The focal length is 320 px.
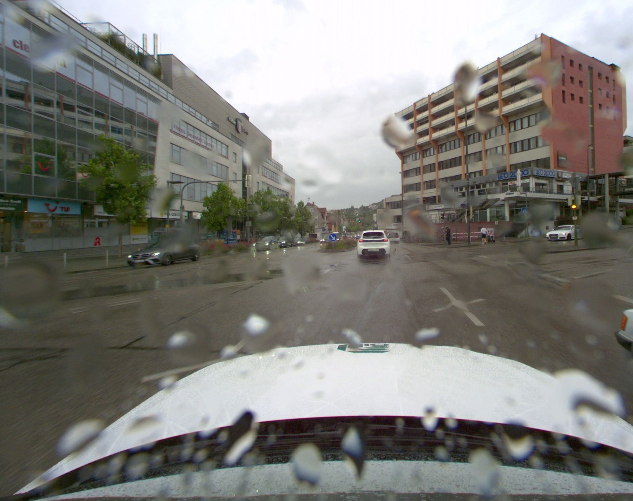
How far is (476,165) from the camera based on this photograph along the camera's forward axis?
5630 cm

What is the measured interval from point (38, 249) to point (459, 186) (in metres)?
54.7

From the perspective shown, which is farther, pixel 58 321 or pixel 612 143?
pixel 612 143

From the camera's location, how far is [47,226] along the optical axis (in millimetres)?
28160

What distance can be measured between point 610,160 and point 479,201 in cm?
2633

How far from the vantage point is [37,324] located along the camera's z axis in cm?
649

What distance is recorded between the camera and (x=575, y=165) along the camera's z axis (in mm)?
44685

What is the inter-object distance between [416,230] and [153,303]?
1872 inches

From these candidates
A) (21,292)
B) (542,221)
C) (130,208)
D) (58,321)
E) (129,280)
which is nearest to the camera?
(58,321)

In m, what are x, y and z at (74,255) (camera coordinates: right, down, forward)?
(-20.32, 0.20, 30.18)

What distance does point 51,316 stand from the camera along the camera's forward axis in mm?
6953

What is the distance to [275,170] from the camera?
79.7m

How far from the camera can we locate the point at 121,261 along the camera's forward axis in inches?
932

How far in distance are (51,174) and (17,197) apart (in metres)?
3.25

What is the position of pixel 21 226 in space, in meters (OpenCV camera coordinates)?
(-21.18, -1.90, 26.21)

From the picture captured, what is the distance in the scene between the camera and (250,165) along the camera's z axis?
6493 cm

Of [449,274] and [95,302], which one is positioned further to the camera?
[449,274]

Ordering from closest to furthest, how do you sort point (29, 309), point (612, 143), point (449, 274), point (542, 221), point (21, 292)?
point (29, 309), point (449, 274), point (21, 292), point (542, 221), point (612, 143)

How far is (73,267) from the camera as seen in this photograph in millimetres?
19457

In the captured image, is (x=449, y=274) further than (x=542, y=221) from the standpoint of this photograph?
No

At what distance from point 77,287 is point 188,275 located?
306cm

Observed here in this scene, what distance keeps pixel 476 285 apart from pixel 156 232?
132 feet

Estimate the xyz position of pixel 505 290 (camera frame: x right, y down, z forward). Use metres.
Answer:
(4.33, 0.92, 6.77)
